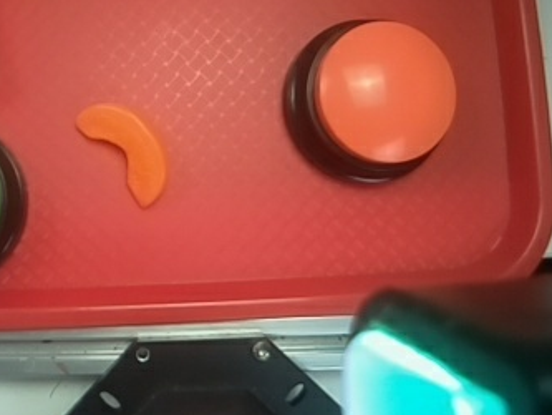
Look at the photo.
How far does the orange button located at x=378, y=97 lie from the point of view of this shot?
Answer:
Roughly 27.9 cm.
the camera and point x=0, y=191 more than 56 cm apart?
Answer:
nope
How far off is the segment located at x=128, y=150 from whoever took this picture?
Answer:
That's 27.8 cm.
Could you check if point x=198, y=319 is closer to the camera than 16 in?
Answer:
yep
